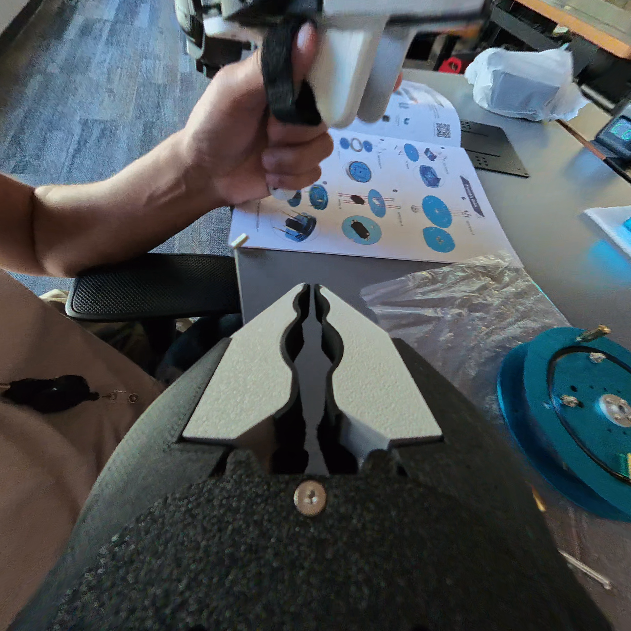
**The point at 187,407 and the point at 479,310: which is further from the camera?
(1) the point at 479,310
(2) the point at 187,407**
(1)

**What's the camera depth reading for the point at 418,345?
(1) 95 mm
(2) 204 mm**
(2)

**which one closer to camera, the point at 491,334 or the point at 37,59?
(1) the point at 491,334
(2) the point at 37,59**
(1)

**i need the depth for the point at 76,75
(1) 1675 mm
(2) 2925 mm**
(1)

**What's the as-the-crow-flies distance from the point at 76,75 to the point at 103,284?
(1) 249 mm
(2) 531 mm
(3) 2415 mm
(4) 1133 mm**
(3)

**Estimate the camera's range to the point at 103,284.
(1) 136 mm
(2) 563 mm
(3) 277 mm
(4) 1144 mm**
(3)

